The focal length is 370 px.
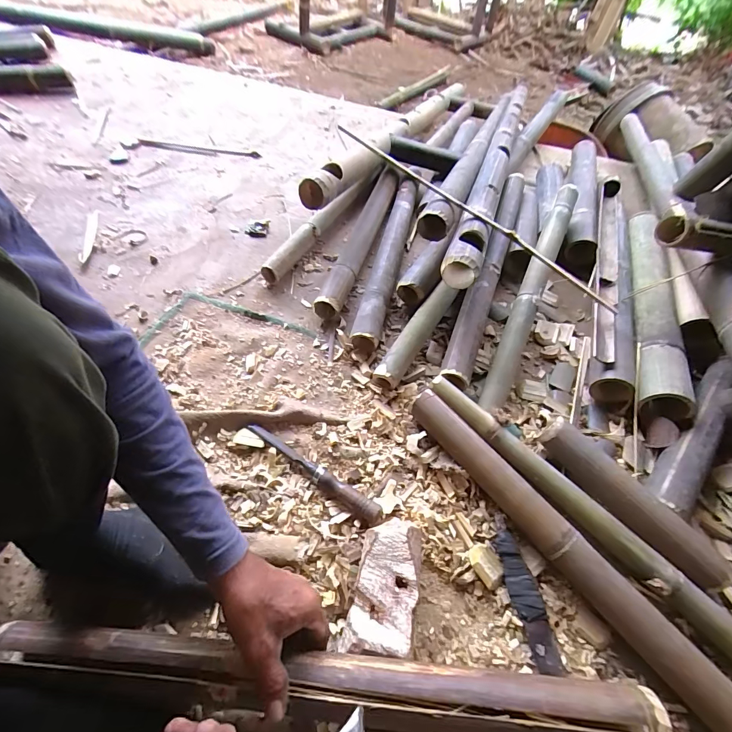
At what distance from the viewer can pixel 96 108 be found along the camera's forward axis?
1.139 metres

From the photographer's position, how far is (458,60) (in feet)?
6.836

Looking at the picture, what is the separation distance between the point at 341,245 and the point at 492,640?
0.796 metres

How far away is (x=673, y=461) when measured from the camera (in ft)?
1.811

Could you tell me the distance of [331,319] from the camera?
730 mm

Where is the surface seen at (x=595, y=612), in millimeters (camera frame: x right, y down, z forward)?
(295, 317, 473)

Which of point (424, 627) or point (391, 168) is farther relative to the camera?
point (391, 168)

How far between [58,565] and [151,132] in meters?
1.192

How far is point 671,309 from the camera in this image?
2.289ft

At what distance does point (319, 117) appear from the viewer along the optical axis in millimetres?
1270

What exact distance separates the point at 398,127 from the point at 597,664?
49.16 inches

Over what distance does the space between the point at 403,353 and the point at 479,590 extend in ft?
1.183

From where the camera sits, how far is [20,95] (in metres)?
1.110

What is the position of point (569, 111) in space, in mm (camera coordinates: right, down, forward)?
(1022, -1276, 1844)

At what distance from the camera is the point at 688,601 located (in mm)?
445

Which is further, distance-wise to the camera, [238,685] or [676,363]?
[676,363]

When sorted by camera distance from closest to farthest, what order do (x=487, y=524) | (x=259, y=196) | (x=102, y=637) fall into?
(x=102, y=637)
(x=487, y=524)
(x=259, y=196)

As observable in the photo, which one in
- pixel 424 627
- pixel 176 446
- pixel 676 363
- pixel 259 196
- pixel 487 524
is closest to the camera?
pixel 176 446

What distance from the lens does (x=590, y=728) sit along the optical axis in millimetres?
329

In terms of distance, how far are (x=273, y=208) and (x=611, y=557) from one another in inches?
38.58

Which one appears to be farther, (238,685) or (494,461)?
(494,461)

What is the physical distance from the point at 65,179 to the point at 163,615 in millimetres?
1048

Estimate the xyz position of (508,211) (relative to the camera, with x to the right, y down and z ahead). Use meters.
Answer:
(0.329, -0.357, 0.847)
